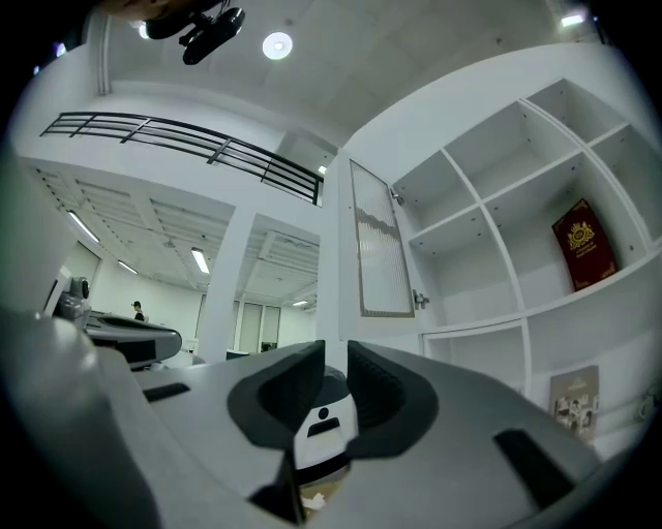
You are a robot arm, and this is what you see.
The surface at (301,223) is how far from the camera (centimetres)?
~179.9 centimetres
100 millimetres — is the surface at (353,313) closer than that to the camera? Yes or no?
No
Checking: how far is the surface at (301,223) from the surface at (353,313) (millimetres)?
~1660 millimetres
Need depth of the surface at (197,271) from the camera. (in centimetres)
~345.3 centimetres
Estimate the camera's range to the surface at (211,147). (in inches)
~61.4 inches
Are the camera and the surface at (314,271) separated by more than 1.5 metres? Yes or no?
Yes
